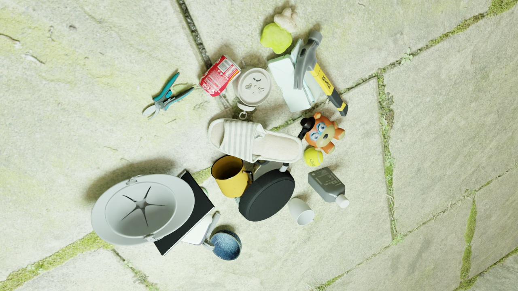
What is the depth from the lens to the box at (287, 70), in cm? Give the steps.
Edges: (285, 54), (311, 106)
Real size parallel to the image plane ≈ 16.8 cm
Size in pixels = √((311 − 285)² + (106 − 54)²) = 58 px
Focal length ≈ 370 px
Distance from the camera = focal length × real size ÷ size in pixels = 370 × 16.8 ÷ 58 = 107.2 cm
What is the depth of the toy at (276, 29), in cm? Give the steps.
Edges: (295, 12), (267, 47)
Real size parallel to the image plane ≈ 11.9 cm
Size in pixels = √((295 − 267)² + (47 − 12)²) = 45 px
Distance from the camera = focal length × real size ÷ size in pixels = 370 × 11.9 ÷ 45 = 97.8 cm
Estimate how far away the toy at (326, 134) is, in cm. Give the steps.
Edges: (309, 117), (339, 139)
Real size parallel to the image plane ≈ 12.2 cm
Size in pixels = √((339 − 309)² + (139 − 117)²) = 37 px
Distance from the camera = focal length × real size ÷ size in pixels = 370 × 12.2 ÷ 37 = 122.0 cm
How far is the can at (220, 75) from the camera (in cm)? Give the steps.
Edges: (233, 61), (205, 91)
Real size parallel to the image plane ≈ 10.5 cm
Size in pixels = √((233 − 205)² + (91 − 61)²) = 41 px
Distance from the camera = focal length × real size ÷ size in pixels = 370 × 10.5 ÷ 41 = 94.8 cm
